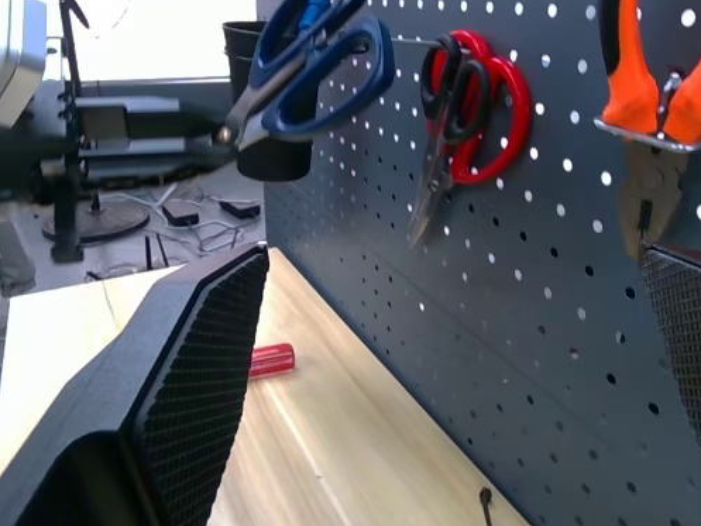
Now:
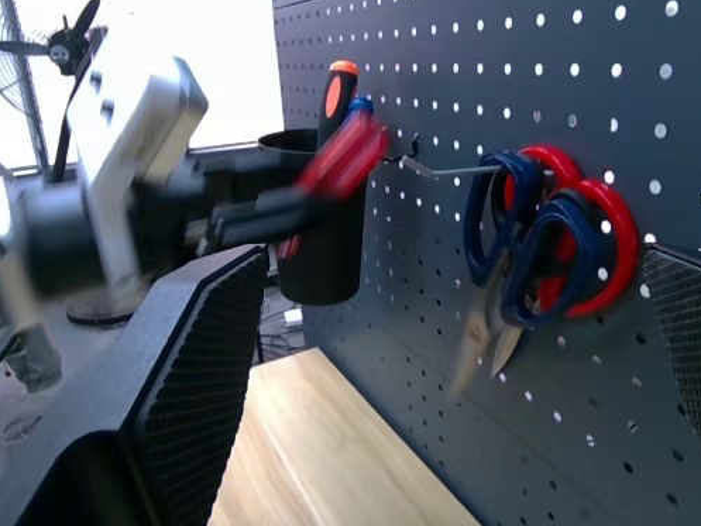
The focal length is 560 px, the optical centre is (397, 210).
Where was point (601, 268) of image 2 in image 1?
[503, 137]
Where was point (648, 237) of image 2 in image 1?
[538, 107]
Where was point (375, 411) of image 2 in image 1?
[325, 301]
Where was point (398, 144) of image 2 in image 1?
hidden
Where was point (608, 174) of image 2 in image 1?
[513, 52]
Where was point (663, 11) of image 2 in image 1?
out of view
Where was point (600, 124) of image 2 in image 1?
[510, 9]
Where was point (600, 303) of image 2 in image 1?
[499, 168]
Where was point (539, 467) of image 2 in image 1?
[451, 327]
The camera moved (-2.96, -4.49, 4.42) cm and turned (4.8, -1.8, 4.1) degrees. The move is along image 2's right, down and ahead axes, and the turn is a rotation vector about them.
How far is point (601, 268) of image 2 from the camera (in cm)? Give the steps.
Same point in image 1: (503, 137)
Lens distortion: small
With the camera's turn undone = (503, 137) rotated by (-4.8, 1.8, -4.1) degrees = (517, 176)
Shift in y = 176 - 268 = -92 px
Pixels from centre = 176 - 210 = -34 px
Depth = (focal length * move down - pixels from centre * move ahead) / shift = (560 * (-4.49) - (-34) * 4.42) / (-92) = (-2514.4 - (-150.28)) / (-92) = -2364.12 / (-92) = 25.7 cm
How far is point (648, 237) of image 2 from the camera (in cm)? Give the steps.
Same point in image 1: (538, 107)
Lens distortion: small
With the camera's turn undone = (538, 107) rotated by (-4.8, 1.8, -4.1) degrees = (549, 144)
Shift in x = 549 - 648 = -99 px
Pixels from centre = 549 - 397 = 152 px
Depth = (focal length * move right - pixels from centre * move ahead) / shift = (560 * (-2.96) - 152 * 4.42) / (-99) = (-1657.6 - 671.84) / (-99) = -2329.44 / (-99) = 23.5 cm
